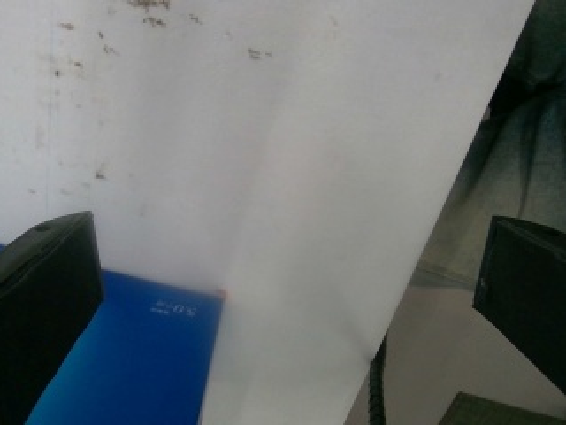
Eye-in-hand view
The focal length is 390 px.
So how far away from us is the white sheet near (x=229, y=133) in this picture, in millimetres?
274 millimetres
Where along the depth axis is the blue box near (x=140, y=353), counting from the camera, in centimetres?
24.2 centimetres
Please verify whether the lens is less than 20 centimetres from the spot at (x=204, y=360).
Nope
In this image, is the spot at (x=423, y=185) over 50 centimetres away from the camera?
Nope
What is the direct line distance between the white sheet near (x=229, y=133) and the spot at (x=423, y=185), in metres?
0.149 metres
